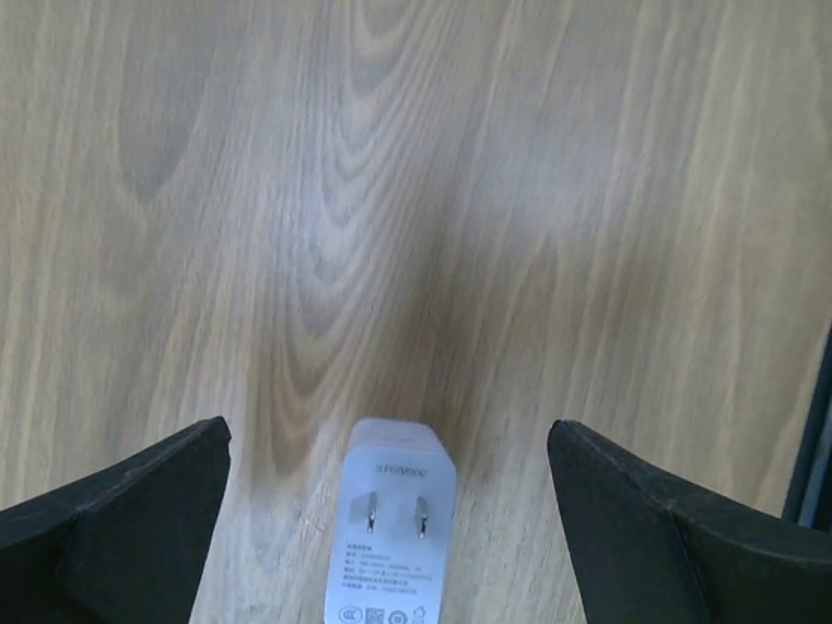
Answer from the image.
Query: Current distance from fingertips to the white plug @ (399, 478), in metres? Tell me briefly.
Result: From the fingertips, the distance to the white plug @ (399, 478) comes to 0.016 m.
